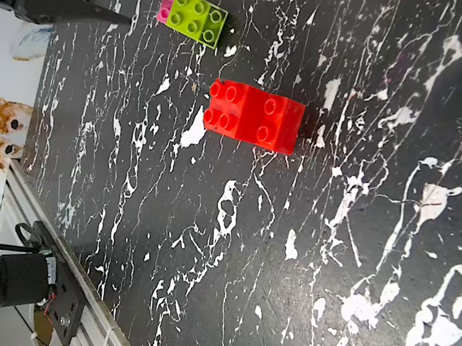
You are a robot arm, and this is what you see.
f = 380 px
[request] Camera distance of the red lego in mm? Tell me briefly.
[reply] Relative to the camera, the red lego sits at a depth of 233 mm.
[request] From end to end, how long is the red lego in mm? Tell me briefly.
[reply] The physical length of the red lego comes to roughly 59 mm.
